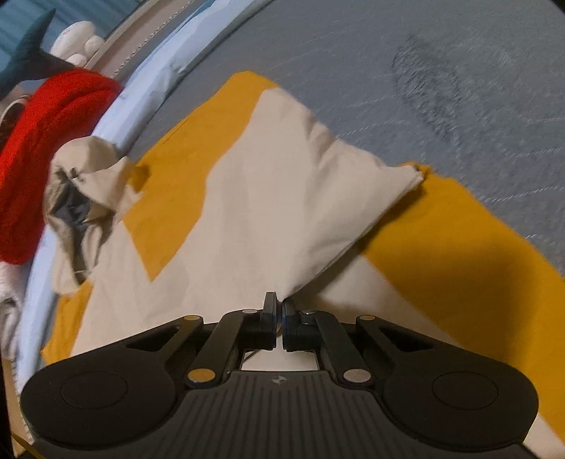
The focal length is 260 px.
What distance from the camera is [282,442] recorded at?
0.037 metres

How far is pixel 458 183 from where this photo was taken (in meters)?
0.145

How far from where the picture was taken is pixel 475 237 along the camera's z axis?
122mm

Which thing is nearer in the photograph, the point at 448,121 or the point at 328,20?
the point at 448,121

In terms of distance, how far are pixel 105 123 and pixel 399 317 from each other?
23.68 inches

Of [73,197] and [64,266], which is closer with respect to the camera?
[64,266]

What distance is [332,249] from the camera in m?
0.140

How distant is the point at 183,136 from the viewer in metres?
0.303

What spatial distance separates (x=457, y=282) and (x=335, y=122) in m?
0.162

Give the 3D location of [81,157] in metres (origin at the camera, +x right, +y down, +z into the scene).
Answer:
(-0.302, -0.124, 0.302)

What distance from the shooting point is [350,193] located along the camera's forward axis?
0.141 m

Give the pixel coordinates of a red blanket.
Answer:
(46, 141)

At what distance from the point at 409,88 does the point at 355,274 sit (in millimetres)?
176

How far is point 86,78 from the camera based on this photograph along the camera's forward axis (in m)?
0.411

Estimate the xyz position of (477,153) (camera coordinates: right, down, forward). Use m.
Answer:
(0.145, -0.062, 0.146)

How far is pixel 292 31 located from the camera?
0.296 m

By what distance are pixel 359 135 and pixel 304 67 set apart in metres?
0.129

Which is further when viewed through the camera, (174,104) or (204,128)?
(174,104)
